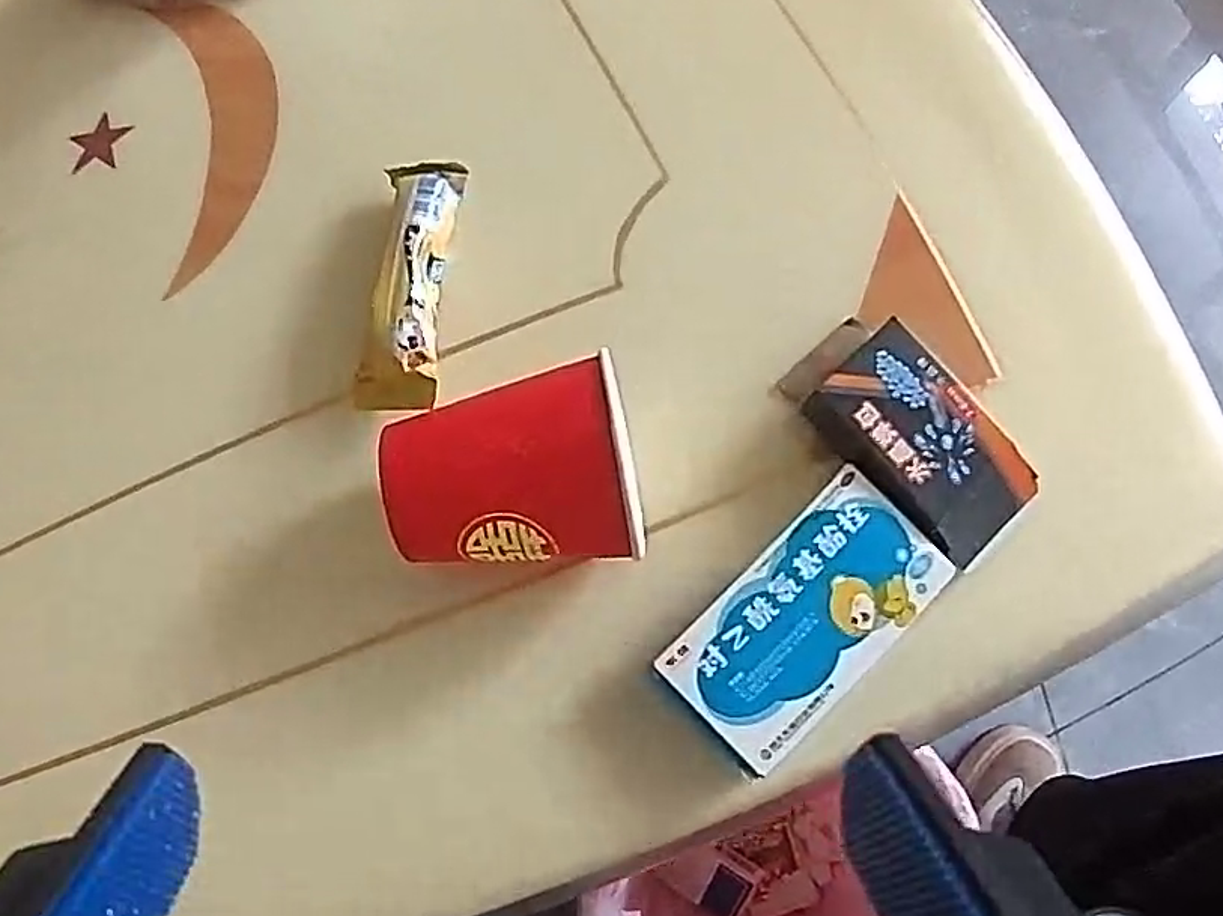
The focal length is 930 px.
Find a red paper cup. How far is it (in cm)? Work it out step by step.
Position in the image: (513, 485)
Endpoints: (379, 497), (629, 452)
Apparent span = sqrt((629 - 379)^2 + (497 - 452)^2) = 254 px
Physical span ≈ 8.8 cm
Depth = focal length * physical span / apparent span = 930 * 8.8 / 254 = 32.2 cm
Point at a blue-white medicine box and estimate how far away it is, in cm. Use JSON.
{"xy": [802, 620], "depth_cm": 33.1}
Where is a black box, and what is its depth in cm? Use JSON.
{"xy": [922, 435], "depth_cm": 33.5}
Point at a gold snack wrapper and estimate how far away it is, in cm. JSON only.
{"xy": [411, 285], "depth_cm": 35.8}
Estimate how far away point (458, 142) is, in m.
0.401
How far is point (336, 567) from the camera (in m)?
0.370
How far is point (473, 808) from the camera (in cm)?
35.0
